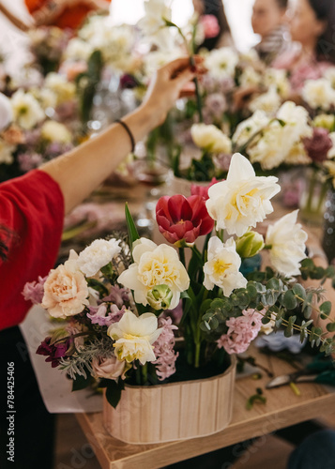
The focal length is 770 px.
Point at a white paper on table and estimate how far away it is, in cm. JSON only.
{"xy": [53, 375], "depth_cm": 119.1}
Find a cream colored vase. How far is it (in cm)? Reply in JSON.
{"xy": [173, 410], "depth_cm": 105.0}
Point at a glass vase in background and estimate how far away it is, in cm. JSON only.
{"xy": [313, 197], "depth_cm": 188.3}
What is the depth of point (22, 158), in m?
1.832
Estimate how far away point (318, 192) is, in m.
1.873
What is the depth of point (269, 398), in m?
1.198
